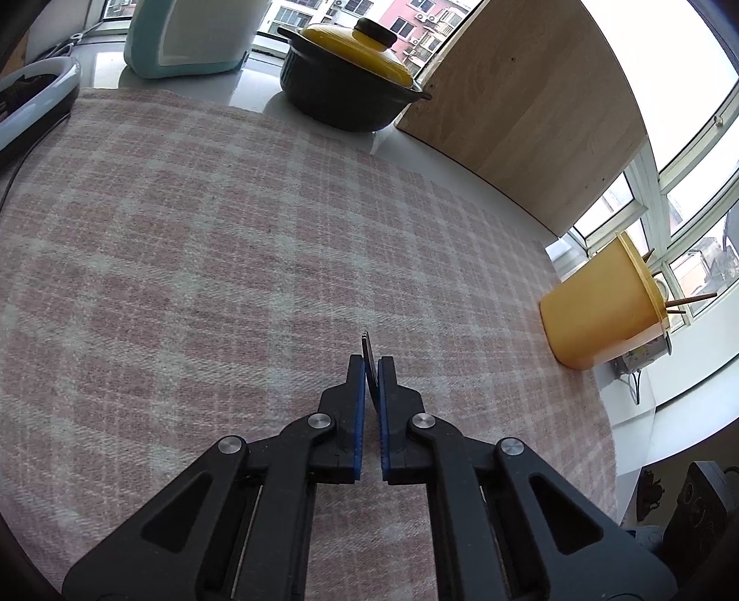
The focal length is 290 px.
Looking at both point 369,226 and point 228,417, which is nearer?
point 228,417

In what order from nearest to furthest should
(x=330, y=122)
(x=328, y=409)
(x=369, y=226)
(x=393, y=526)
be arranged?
(x=328, y=409) < (x=393, y=526) < (x=369, y=226) < (x=330, y=122)

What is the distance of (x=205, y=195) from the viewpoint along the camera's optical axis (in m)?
0.142

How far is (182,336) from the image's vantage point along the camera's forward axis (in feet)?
0.341

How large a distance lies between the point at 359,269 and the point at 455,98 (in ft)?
1.133

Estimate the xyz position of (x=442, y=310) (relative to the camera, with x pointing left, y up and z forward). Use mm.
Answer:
(-53, -8, 202)

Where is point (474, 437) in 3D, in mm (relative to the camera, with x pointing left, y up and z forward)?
(-67, -88, 160)

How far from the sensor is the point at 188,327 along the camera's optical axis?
0.350 ft

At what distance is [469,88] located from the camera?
32.0cm

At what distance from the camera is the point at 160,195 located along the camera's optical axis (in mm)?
124

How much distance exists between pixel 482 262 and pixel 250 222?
8.74 inches

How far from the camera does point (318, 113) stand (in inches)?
9.84

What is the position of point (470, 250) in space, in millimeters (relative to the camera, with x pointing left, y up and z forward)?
(-103, 50, 275)

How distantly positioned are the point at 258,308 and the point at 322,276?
0.143ft

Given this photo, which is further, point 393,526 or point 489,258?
point 489,258

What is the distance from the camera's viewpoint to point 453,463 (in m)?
0.061

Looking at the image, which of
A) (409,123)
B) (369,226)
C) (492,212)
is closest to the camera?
(369,226)

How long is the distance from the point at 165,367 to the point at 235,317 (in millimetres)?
41

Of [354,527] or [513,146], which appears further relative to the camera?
[513,146]

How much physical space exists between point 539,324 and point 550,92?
1.300ft

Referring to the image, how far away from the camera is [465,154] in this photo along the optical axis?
1.373 feet

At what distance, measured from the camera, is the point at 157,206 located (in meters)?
0.121

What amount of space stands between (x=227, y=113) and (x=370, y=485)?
287 millimetres
